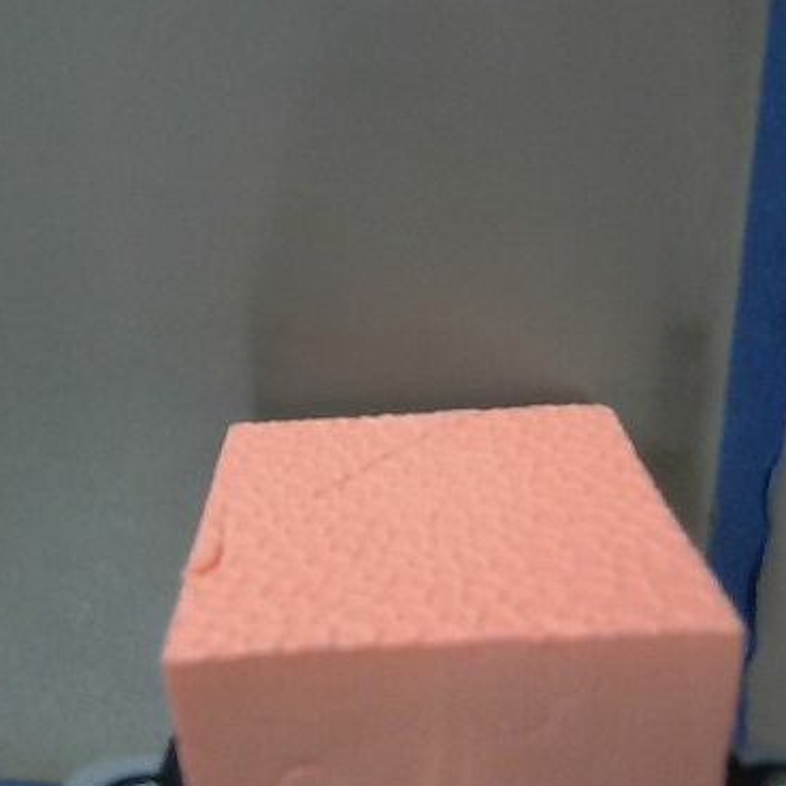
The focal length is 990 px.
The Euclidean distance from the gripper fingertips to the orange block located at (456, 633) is 66 mm.
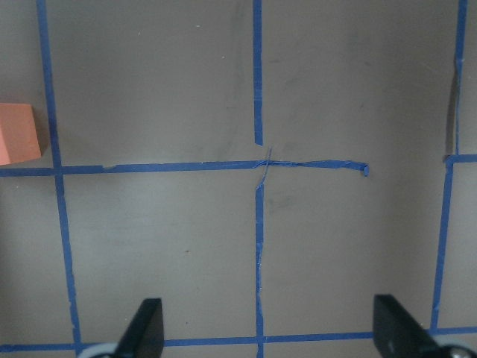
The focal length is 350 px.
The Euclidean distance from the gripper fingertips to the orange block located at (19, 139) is 349 mm.
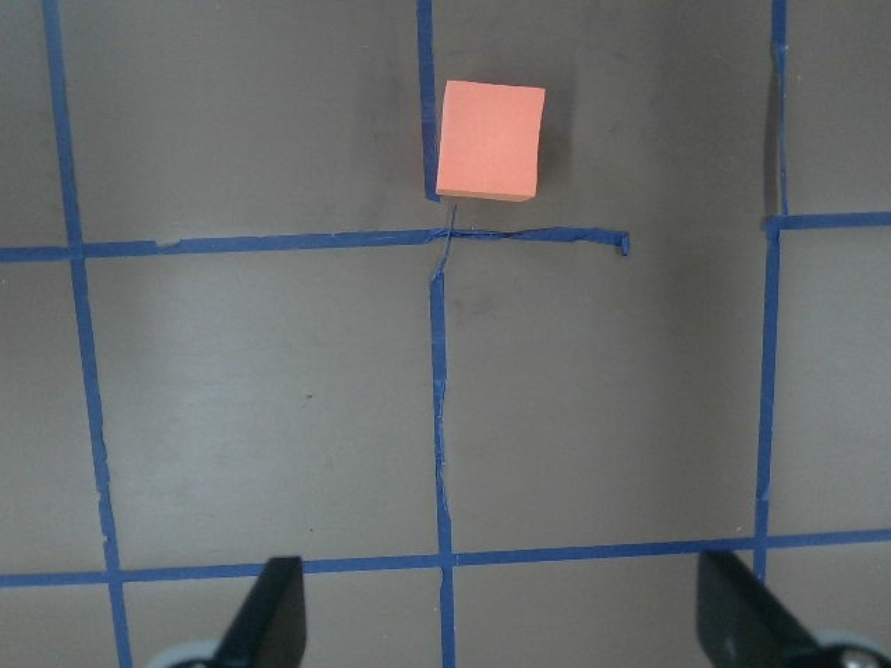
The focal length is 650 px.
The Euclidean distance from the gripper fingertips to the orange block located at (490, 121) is 285 mm.
